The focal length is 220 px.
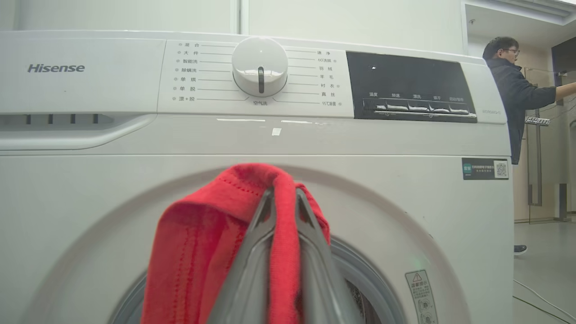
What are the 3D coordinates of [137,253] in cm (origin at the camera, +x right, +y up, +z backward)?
(-12.4, -8.1, -18.2)

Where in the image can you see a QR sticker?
(485, 168)

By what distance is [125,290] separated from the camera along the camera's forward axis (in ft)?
0.585

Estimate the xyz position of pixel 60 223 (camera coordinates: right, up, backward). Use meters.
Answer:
(-0.176, -0.052, -0.165)

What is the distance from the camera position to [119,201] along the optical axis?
17.9 centimetres

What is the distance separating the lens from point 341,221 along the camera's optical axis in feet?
0.683

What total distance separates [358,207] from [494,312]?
0.595ft

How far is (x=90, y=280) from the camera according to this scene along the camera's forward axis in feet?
0.576

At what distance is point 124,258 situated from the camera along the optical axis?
0.592ft

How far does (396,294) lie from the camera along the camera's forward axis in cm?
21.6

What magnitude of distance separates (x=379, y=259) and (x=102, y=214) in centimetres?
24.9

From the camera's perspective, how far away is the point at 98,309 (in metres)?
0.175

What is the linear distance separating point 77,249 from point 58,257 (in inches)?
0.62

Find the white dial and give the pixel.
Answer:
[259,66]

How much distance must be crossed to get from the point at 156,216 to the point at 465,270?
29.3 centimetres

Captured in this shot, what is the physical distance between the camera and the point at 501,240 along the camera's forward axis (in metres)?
0.217
